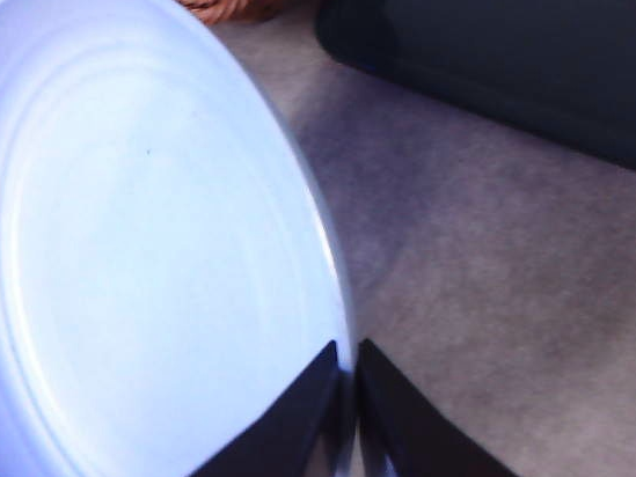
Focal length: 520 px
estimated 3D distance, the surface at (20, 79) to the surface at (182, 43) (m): 0.07
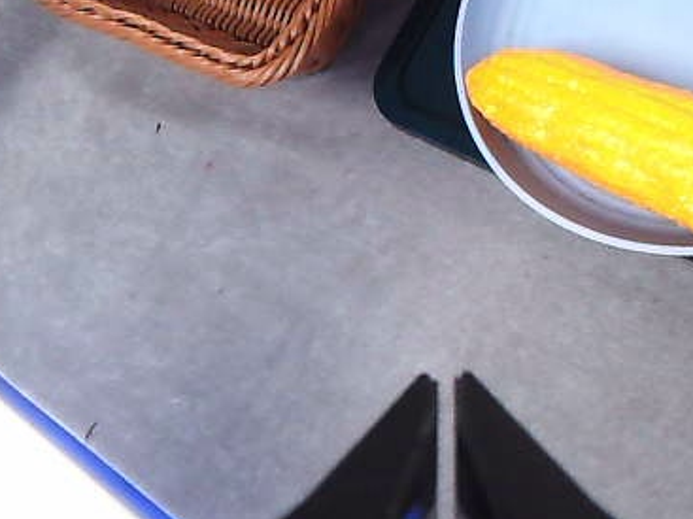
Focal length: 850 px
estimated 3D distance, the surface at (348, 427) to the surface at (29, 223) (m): 0.23
